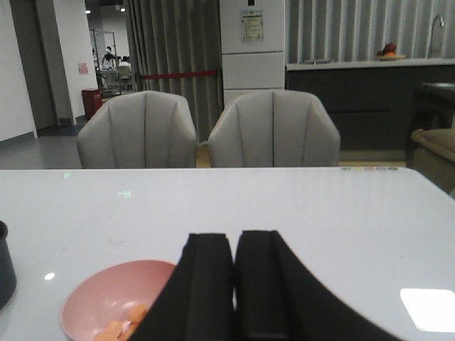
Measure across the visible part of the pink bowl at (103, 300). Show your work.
Actual span: about 13.0 cm
Edges: (61, 327), (166, 263)
Apparent span = sqrt((166 - 61)^2 + (327 - 263)^2) = 123 px
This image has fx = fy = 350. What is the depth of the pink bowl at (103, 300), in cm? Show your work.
Depth = focal length * actual span / apparent span = 350 * 13.0 / 123 = 37.0 cm
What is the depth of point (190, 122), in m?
1.357
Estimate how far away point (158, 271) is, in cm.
42.5
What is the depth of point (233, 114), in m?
1.327
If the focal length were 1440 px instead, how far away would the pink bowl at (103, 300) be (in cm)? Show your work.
Depth = focal length * actual span / apparent span = 1440 * 13.0 / 123 = 152.2 cm
